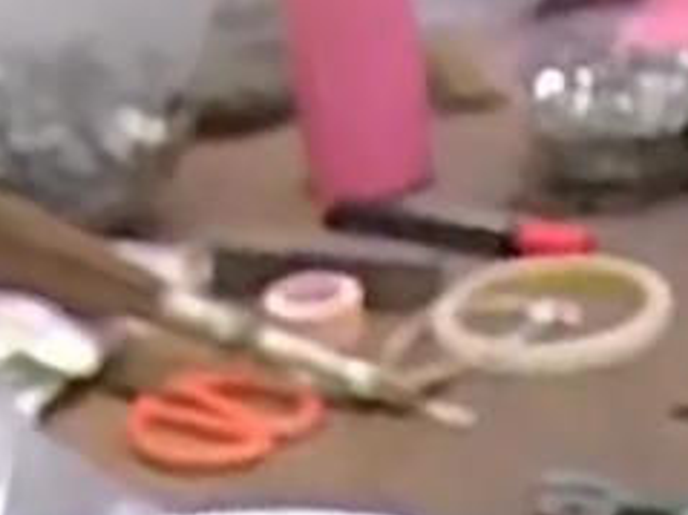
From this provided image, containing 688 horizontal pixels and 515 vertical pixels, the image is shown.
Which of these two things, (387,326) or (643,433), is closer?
(643,433)

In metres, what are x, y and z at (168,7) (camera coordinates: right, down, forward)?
(-0.100, -0.143, 1.321)

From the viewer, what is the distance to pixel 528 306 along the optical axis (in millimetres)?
942

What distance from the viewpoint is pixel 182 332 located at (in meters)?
0.928

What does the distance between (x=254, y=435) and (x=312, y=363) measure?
0.136 ft

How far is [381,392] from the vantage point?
88.3cm

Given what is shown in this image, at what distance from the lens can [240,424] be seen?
87.4cm

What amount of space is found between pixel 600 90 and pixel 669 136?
0.042 metres

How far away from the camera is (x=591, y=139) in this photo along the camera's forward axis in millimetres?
1057

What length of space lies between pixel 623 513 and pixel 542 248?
222 mm

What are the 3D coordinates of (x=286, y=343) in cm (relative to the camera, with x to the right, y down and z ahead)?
(-2.3, 3.4, 90.4)

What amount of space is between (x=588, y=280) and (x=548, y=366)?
0.063m

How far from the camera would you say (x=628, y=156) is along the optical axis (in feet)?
3.461

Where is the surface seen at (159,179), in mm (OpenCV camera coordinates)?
(-86, -36, 1075)

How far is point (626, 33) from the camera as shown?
3.611 feet

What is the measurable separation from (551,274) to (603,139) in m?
0.131

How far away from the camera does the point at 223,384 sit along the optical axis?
2.900ft

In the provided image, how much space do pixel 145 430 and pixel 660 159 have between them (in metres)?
0.307

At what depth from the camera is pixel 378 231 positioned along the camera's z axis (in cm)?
102.0
